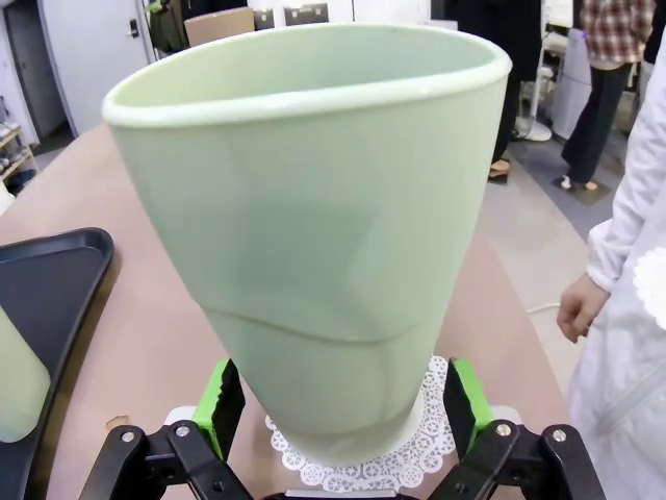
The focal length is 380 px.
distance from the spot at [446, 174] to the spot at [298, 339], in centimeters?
approximately 4.3 cm
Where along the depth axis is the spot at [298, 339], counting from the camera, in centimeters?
approximately 7.5 cm
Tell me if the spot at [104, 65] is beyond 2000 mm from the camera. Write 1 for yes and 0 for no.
1
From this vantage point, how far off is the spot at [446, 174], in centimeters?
approximately 6.0 cm
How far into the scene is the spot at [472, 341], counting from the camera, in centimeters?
approximately 19.9 cm
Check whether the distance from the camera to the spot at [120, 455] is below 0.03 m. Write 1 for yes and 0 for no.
0
